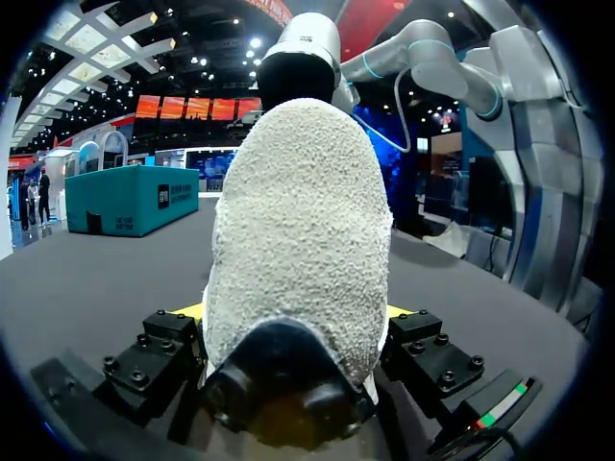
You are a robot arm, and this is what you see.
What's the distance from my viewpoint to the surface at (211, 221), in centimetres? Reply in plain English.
Along the camera's viewing axis, the surface at (211, 221) is 49.3 cm out.
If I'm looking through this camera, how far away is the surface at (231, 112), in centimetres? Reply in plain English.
In camera coordinates, the surface at (231, 112) has a depth of 495.7 cm.
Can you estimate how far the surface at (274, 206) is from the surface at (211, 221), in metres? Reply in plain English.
Measured in 3D, the distance from the surface at (211, 221) to the surface at (274, 206) is 0.485 m.
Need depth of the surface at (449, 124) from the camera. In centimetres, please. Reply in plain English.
The surface at (449, 124) has a depth from the camera of 347.3 cm.
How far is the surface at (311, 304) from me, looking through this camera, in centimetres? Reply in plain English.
Along the camera's viewing axis, the surface at (311, 304) is 5.5 cm out.
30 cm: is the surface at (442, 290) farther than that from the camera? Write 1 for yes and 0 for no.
0
